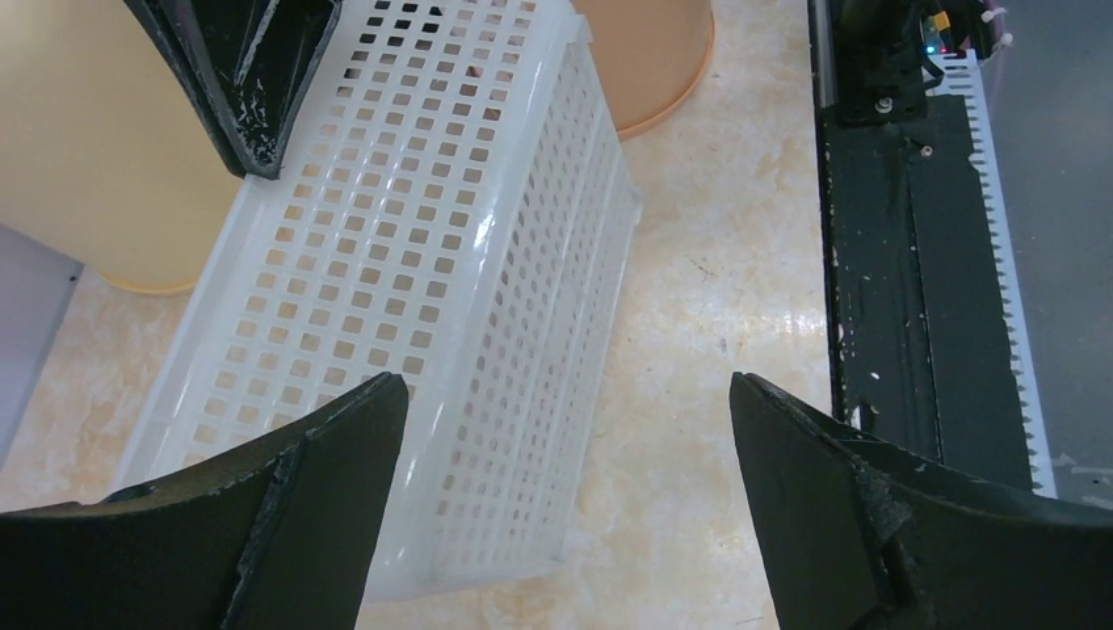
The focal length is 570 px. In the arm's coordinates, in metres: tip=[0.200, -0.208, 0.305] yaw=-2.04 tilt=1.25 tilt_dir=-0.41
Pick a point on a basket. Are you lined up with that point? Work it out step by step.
Basket: at (419, 261)
Going straight down, the gripper lands at: (643, 482)
Error right in the picture ~ -0.069 m
Error up in the picture ~ 0.066 m
Picture right, in the arm's axes = (cos(yaw), sin(yaw)) = (cos(-2.04), sin(-2.04)) = (-0.452, -0.892)
Picture up, in the arm's axes = (-sin(yaw), cos(yaw)) = (0.892, -0.452)
Move = error right * picture right + error up * picture up = -0.069 * (-0.452, -0.892) + 0.066 * (0.892, -0.452) = (0.090, 0.032) m
New position = tip + move = (0.200, -0.208) + (0.090, 0.032) = (0.290, -0.176) m
Distance to move = sqrt(0.090**2 + 0.032**2) = 0.096 m
Lined up (within 0.02 m)? 0.096 >= 0.02, so no
